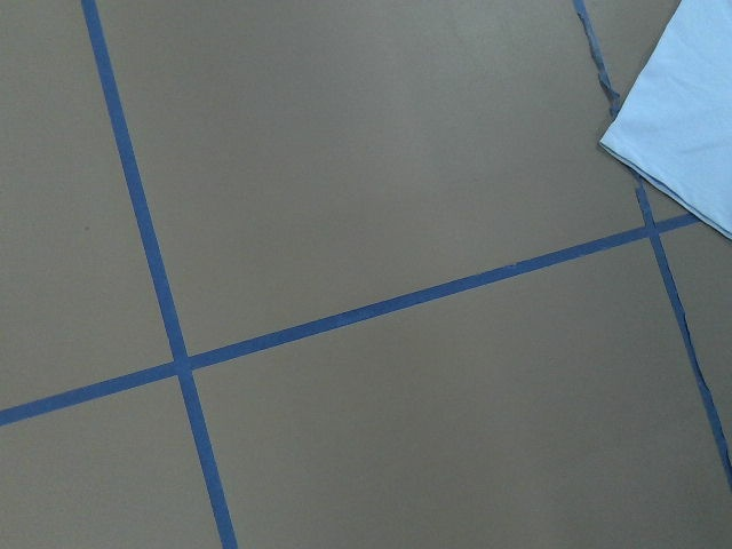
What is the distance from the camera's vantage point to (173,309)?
0.385 metres

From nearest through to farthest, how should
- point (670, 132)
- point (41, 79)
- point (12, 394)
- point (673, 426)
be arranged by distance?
point (12, 394) → point (41, 79) → point (673, 426) → point (670, 132)

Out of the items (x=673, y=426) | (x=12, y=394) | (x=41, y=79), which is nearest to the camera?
(x=12, y=394)

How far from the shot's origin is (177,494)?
37.2 centimetres

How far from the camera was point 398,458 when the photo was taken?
40.1 cm

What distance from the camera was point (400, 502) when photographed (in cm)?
39.8

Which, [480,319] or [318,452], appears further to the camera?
[480,319]

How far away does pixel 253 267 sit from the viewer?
15.68 inches

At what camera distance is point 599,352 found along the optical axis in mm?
439

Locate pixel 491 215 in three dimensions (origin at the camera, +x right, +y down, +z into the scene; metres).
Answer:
(0.102, -0.051, 0.436)

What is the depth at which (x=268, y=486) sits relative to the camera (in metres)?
0.383

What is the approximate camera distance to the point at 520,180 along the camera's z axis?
44.4cm

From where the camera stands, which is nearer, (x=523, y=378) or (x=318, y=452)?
(x=318, y=452)

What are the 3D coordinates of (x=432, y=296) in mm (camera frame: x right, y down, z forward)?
(52, 15, 420)

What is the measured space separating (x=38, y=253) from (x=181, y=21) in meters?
0.204

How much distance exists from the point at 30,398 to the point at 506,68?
17.52 inches

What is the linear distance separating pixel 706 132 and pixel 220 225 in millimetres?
435

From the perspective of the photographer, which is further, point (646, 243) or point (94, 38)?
point (646, 243)

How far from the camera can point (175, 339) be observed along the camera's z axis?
1.258ft

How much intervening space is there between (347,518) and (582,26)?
457mm

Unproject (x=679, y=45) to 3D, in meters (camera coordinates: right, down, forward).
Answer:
(0.288, -0.214, 0.486)

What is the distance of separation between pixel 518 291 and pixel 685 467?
8.05 inches

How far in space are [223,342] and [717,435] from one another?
0.416m
